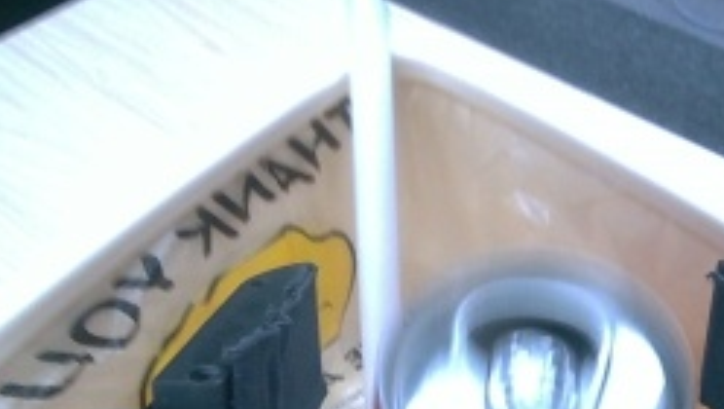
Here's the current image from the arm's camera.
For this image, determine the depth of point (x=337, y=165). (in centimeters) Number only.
19.8
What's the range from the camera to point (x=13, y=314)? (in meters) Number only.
0.142
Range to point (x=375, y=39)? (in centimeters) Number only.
18.4
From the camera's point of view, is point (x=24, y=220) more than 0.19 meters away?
Yes.
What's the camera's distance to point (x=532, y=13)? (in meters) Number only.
1.531
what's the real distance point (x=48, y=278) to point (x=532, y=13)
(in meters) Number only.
1.543
